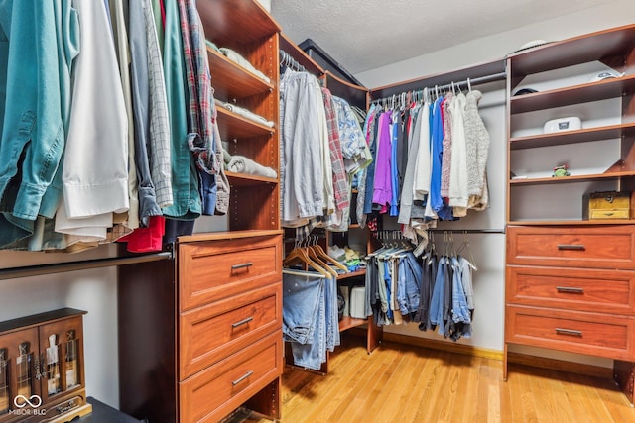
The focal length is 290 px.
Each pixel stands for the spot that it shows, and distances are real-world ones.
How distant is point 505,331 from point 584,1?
211 cm

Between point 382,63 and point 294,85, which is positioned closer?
point 294,85

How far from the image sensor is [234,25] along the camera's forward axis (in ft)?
4.53

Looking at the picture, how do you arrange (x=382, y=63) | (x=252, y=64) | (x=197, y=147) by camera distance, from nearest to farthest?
(x=197, y=147), (x=252, y=64), (x=382, y=63)

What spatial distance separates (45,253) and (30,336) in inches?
10.2

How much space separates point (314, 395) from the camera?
65.6 inches

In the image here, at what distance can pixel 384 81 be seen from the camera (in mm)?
2555

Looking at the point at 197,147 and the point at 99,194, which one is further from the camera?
the point at 197,147

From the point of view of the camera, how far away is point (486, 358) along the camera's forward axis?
2139 millimetres

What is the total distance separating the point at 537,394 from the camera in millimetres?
1680

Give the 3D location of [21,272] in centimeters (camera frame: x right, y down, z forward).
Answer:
(-67, 14, 66)

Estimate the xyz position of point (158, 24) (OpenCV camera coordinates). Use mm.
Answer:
(-455, -535, 838)

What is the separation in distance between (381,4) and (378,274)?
5.75ft

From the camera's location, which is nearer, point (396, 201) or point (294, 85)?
point (294, 85)

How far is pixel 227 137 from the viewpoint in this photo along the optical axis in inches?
60.9

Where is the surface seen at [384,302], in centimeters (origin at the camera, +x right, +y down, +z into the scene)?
(47, 64, 205)

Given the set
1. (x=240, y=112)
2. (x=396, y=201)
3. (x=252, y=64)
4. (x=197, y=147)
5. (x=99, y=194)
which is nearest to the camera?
(x=99, y=194)

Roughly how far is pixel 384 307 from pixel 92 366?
163cm

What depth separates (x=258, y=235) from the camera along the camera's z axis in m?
1.27

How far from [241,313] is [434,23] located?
2.18 meters

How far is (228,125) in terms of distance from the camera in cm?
135

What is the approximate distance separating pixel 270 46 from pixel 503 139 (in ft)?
5.70

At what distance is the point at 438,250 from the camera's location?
2.29 meters
